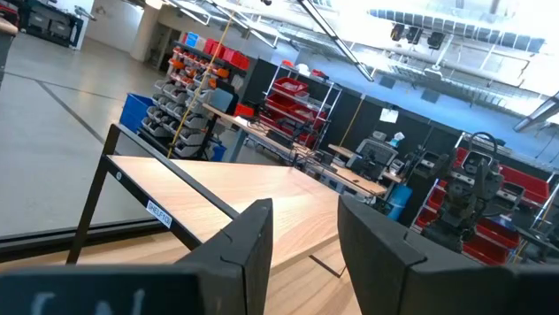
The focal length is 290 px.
> Depth estimate for point (521, 115), please.
[A] 2.02 m
[B] 3.79 m
[B]
> Seen from the camera, which is farther off, point (424, 13) or point (404, 157)?
[A] point (424, 13)
[B] point (404, 157)
[B]
> Can you tell how far point (110, 116) is from the camera?
[A] 1.69 m
[B] 3.68 m
[C] 8.00 m
[B]
> From where the camera sits, does point (241, 117) lie nearer than point (23, 60)?
[A] No
[B] Yes
[B]
> Give the depth of point (35, 101) relative to the camera.
[A] 3.10 m
[B] 14.52 m
[C] 5.18 m
[D] 8.68 m
[A]
